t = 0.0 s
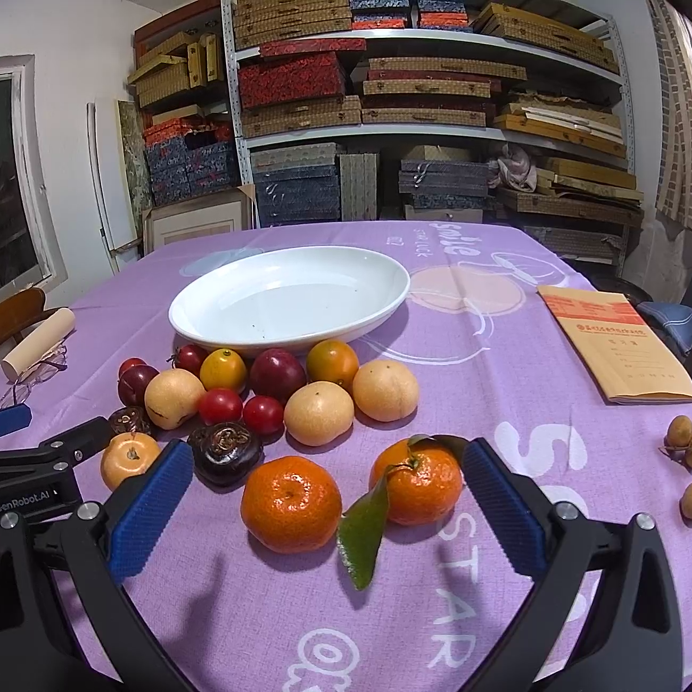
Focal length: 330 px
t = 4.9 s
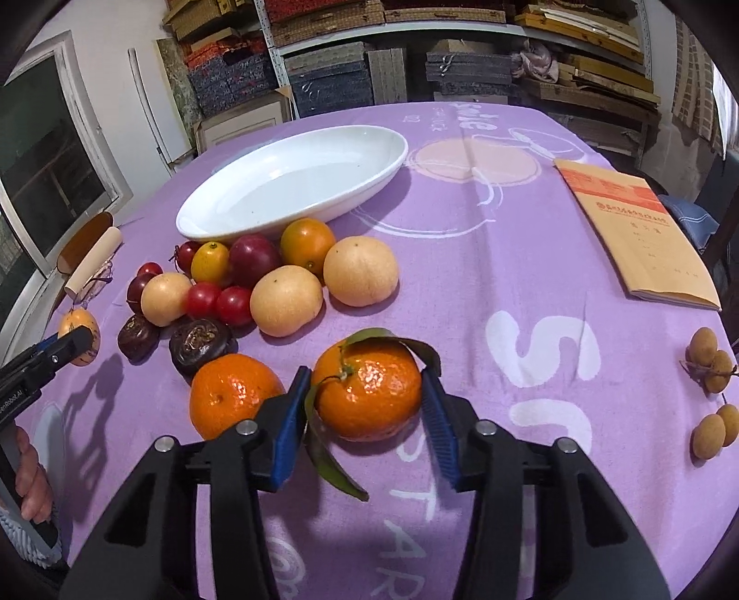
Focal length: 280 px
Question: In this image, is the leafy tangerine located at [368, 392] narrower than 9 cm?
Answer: Yes.

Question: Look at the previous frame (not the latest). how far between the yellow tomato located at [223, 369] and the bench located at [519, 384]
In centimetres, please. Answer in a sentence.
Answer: A straight line from the yellow tomato located at [223, 369] to the bench located at [519, 384] would be 22.7 cm long.

